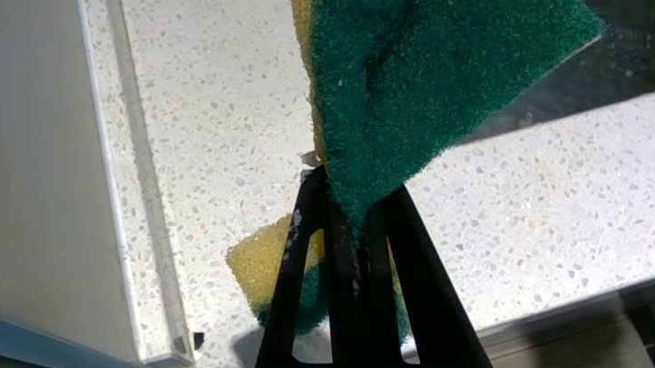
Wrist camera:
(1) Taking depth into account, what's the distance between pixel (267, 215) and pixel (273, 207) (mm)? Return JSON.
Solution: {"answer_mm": 8}
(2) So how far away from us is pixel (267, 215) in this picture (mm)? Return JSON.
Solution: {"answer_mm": 310}
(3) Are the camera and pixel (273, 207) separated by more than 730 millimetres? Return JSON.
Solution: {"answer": false}
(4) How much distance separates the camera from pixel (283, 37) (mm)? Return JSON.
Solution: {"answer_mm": 362}
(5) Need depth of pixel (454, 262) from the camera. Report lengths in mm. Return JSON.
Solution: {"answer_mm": 302}
